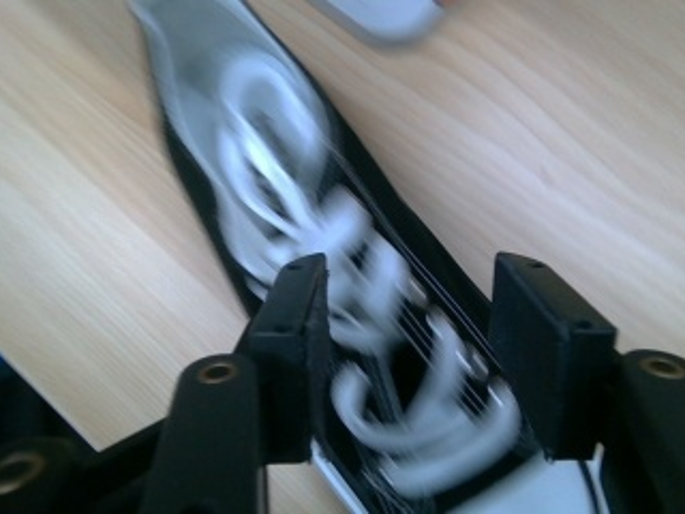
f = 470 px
est. distance pixel (x=195, y=373) to pixel (x=73, y=283) (cm) = 18.3
pixel (x=347, y=266) distance from viewpoint (cm) = 19.8
nearer of pixel (x=195, y=373) and pixel (x=641, y=326) = pixel (x=195, y=373)
Distance (pixel (x=420, y=425), pixel (x=347, y=266)) (cm) = 7.2
